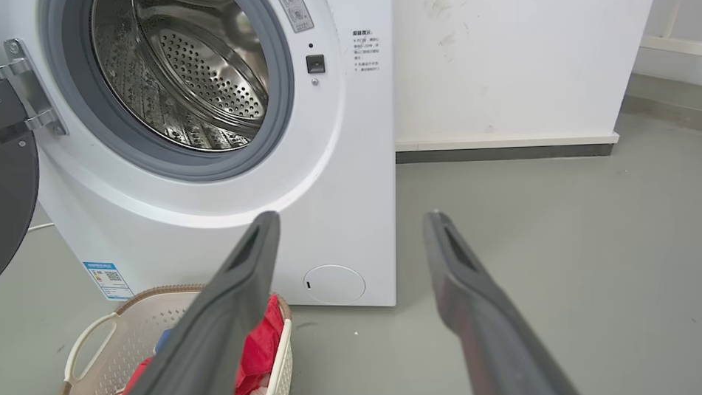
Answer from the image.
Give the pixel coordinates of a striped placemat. Can't see any striped placemat.
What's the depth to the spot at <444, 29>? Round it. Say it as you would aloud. Ninety-six centimetres.
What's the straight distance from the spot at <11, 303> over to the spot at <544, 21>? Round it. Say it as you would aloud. One hundred forty-eight centimetres.
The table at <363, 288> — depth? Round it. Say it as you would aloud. Not in view.
